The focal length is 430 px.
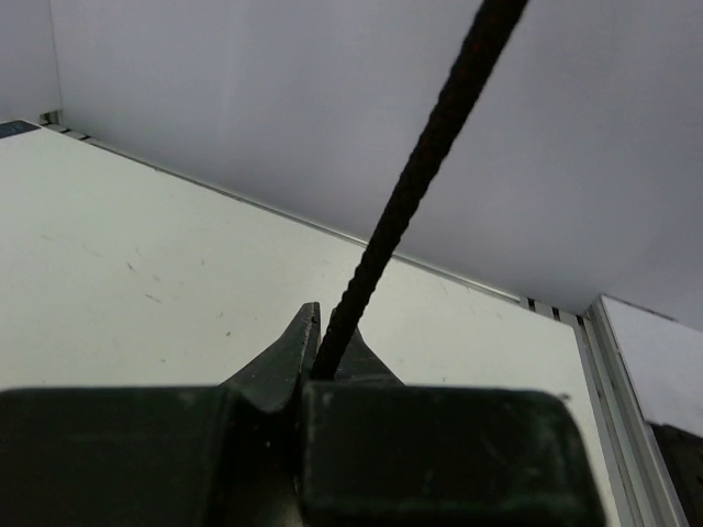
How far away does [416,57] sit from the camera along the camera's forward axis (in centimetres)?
44.2

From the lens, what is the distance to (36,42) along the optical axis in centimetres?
52.1

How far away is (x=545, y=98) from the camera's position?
43.1 centimetres

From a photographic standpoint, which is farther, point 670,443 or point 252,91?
point 252,91

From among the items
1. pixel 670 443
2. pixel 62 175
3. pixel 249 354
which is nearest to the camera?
pixel 249 354

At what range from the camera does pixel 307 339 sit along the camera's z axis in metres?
0.108

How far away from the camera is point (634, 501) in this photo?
0.305 metres

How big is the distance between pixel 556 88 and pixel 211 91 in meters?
0.382

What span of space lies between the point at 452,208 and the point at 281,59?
25.5 cm

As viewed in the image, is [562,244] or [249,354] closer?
[249,354]

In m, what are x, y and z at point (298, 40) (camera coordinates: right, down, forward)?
(-0.049, -0.246, 0.463)

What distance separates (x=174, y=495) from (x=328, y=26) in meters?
0.498

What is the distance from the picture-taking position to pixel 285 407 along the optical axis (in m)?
0.061

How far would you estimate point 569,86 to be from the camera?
0.420 metres

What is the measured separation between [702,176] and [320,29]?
418 millimetres

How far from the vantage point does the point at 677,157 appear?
0.426m

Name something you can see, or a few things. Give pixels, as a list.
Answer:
- cable [417, 181]

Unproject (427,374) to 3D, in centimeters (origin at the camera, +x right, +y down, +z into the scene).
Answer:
(6.8, 8.7, 34.8)
